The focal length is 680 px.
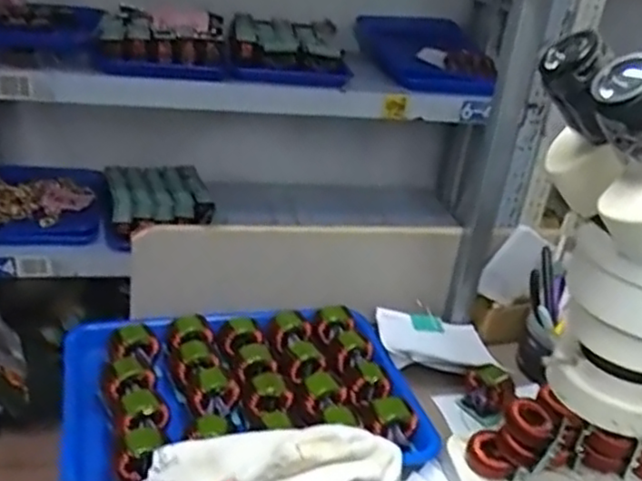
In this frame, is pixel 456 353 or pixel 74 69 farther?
pixel 74 69

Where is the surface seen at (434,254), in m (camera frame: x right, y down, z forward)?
(0.136, 0.017, 0.821)

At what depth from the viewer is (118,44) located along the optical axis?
4.193 feet

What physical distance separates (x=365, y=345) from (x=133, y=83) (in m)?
0.83

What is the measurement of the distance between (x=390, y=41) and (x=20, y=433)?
1.30m

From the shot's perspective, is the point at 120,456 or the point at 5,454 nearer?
the point at 120,456

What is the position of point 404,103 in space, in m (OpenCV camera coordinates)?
(0.172, -0.281, 1.419)

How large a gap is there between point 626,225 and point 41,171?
1509 mm

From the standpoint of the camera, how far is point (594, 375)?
1.574ft

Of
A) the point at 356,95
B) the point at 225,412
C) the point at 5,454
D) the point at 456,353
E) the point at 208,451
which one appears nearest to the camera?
the point at 208,451

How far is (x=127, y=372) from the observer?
63.4 centimetres

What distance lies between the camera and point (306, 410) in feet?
2.13

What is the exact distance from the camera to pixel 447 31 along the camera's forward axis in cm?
179.0

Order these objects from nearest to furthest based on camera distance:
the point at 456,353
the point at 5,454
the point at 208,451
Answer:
the point at 208,451
the point at 456,353
the point at 5,454

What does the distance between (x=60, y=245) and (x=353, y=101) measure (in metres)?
0.69

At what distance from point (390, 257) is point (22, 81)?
2.678 feet

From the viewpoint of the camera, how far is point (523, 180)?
1.57 metres

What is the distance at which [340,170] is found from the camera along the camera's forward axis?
6.336 ft

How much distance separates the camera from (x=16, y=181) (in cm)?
159.6

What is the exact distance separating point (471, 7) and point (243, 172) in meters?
0.75

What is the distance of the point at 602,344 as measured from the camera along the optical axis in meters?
0.47

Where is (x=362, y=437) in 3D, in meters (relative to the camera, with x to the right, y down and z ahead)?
(0.036, 0.168, 0.576)

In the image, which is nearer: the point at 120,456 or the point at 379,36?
the point at 120,456
